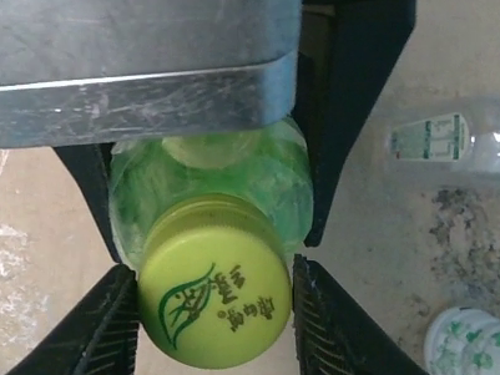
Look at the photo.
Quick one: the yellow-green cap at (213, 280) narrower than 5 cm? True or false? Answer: true
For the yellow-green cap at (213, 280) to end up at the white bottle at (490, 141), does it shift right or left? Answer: right
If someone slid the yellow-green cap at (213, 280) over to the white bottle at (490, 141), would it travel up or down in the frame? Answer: up
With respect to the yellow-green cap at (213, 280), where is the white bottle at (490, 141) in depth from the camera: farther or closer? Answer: farther
